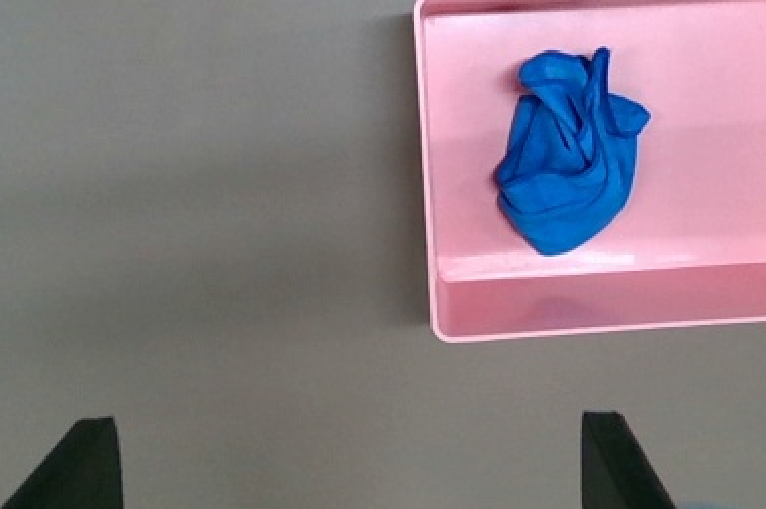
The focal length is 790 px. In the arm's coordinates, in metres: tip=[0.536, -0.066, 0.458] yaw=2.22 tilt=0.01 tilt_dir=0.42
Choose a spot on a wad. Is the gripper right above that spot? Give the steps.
Wad: pixel (568, 162)
Going straight down, the gripper lands at: (385, 147)
Offset right in the image ≈ 0.137 m
Offset up in the image ≈ -0.007 m
Image right, in the arm's axes = (cos(yaw), sin(yaw)) = (cos(2.22), sin(2.22)) = (-0.605, 0.797)
Image up, in the arm's axes = (-sin(yaw), cos(yaw)) = (-0.797, -0.605)
Move = offset right × image right + offset up × image up = 0.137 × (-0.605, 0.797) + (-0.007) × (-0.797, -0.605) = (-0.077, 0.113) m
New position = tip + move = (0.536, -0.066) + (-0.077, 0.113) = (0.459, 0.047) m
Length of the move = √((-0.077)² + 0.113²) = 0.137 m
Lined up (within 0.02 m)? 0.137 ≥ 0.02, so no
